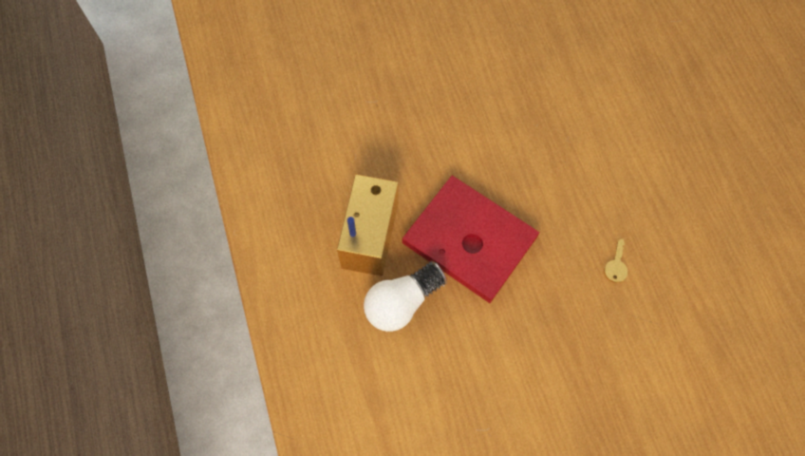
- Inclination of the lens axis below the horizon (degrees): 68
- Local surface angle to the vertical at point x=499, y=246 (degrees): 90
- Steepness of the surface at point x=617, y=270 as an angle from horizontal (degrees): 1
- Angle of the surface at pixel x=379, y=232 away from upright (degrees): 90
